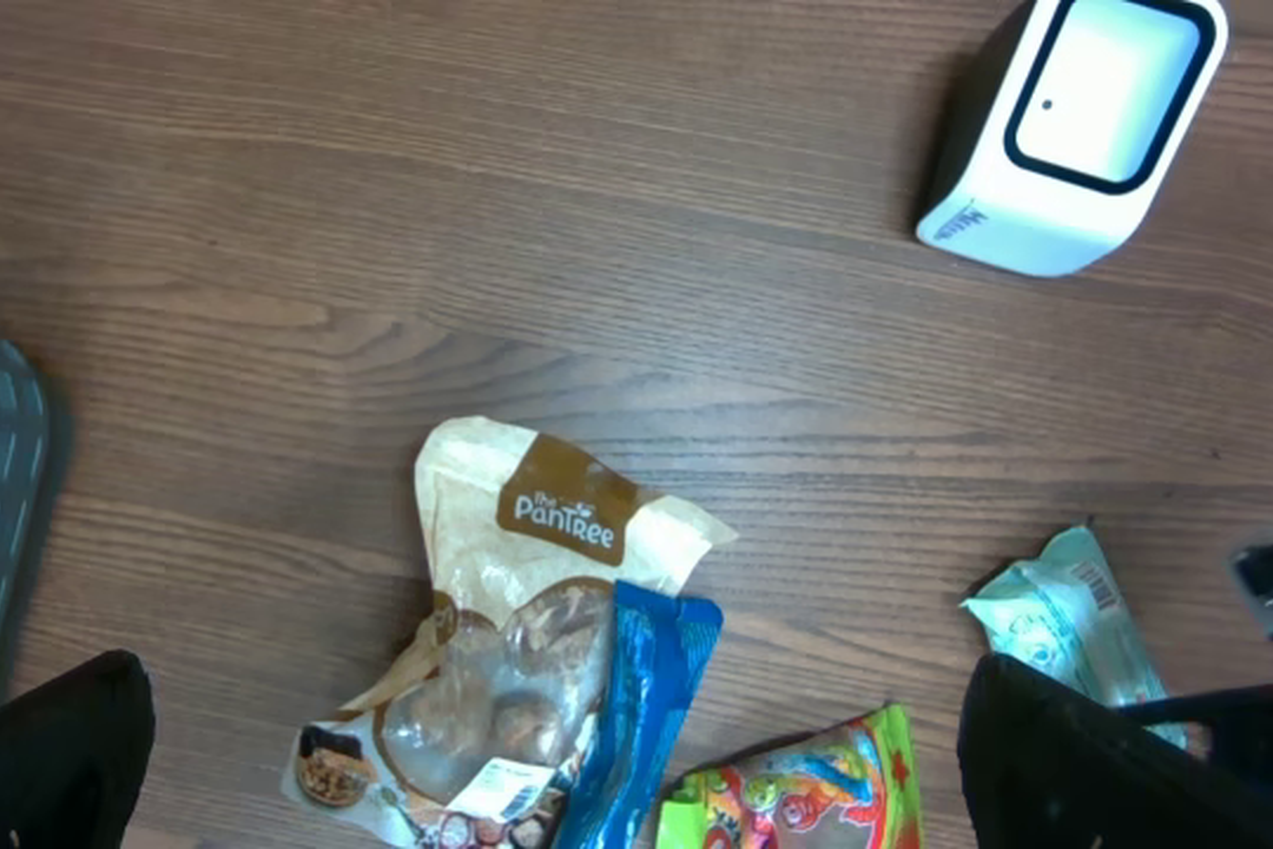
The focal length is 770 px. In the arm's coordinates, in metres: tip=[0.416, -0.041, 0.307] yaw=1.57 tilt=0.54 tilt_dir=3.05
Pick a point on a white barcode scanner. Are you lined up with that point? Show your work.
White barcode scanner: pixel (1090, 74)
Spot straight below the gripper: (512, 547)
Error right in the image ≈ 0.266 m
Error up in the image ≈ 0.220 m
Image right, in the arm's axes = (cos(yaw), sin(yaw)) = (cos(1.57), sin(1.57)) = (0.001, 1.000)
Image up, in the arm's axes = (-sin(yaw), cos(yaw)) = (-1.000, 0.001)
Move = error right × image right + error up × image up = 0.266 × (0.001, 1.000) + 0.220 × (-1.000, 0.001) = (-0.220, 0.266) m
Target = tip + move = (0.416, -0.041) + (-0.220, 0.266) = (0.196, 0.225) m
Length of the move = √((-0.220)² + 0.266²) = 0.345 m
Lined up (within 0.02 m)? 0.345 ≥ 0.02, so no
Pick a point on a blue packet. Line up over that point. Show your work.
Blue packet: pixel (665, 626)
Spot straight below the gripper: (512, 547)
Error right in the image ≈ 0.076 m
Error up in the image ≈ -0.040 m
Image right, in the arm's axes = (cos(yaw), sin(yaw)) = (cos(1.57), sin(1.57)) = (0.001, 1.000)
Image up, in the arm's axes = (-sin(yaw), cos(yaw)) = (-1.000, 0.001)
Move = error right × image right + error up × image up = 0.076 × (0.001, 1.000) + (-0.040) × (-1.000, 0.001) = (0.040, 0.076) m
Target = tip + move = (0.416, -0.041) + (0.040, 0.076) = (0.456, 0.035) m
Length of the move = √(0.040² + 0.076²) = 0.086 m
Lined up to begin with (within 0.02 m)? 0.086 ≥ 0.02, so no
